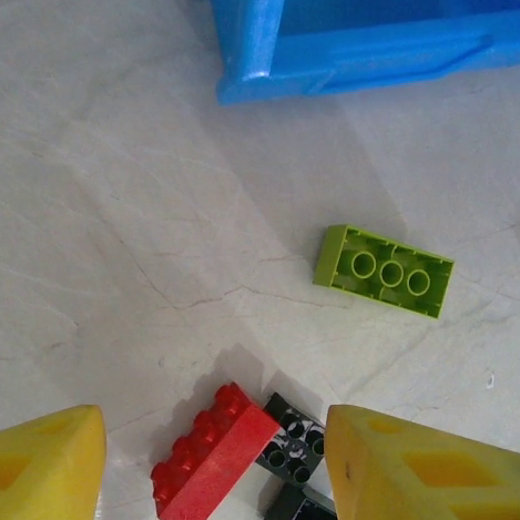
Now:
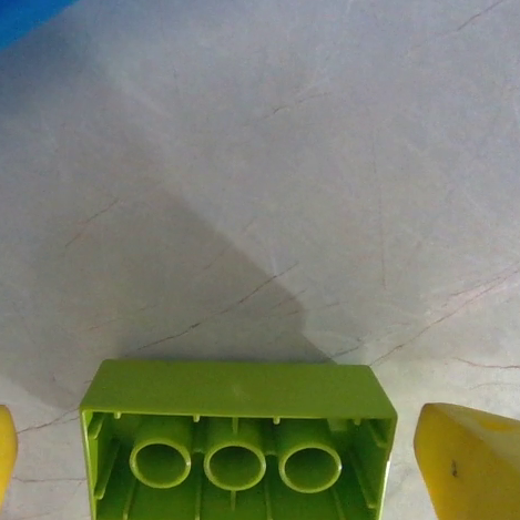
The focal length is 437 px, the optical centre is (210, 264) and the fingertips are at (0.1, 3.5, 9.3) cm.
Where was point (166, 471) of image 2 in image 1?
[364, 270]
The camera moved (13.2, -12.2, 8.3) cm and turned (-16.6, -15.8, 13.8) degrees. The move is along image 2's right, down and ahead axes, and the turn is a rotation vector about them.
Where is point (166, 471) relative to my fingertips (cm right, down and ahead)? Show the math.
Match in image 1: (364, 270)
Lens distortion: small
Without the rotation = (364, 270) rotated by (16.6, 15.8, -13.8) degrees = (511, 68)
Disparity in y = 68 − 471 = -403 px
Pixels from centre = 68 − 264 = -196 px
Depth = (focal length × move down − pixels from centre × move ahead) ÷ disparity = (437 × (-12.2) − (-196) × 8.3) ÷ (-403) = (-5331.4 − (-1626.8)) ÷ (-403) = -3704.6 ÷ (-403) = 9.2 cm
Right of the camera = (x − centre x) × depth ÷ focal length = (166 − 210) × 9.2 ÷ 437 = -0.9 cm
Down from the camera = (y − centre y) × depth ÷ focal length = (471 − 264) × 9.2 ÷ 437 = 4.4 cm
Offset = (right, down, depth) − fingertips = (-0.9, 4.4, 9.2) − (0.1, 3.5, 9.3) = (-1.0, 0.9, -0.1) cm
Would the fingertips close on that exact spot? yes
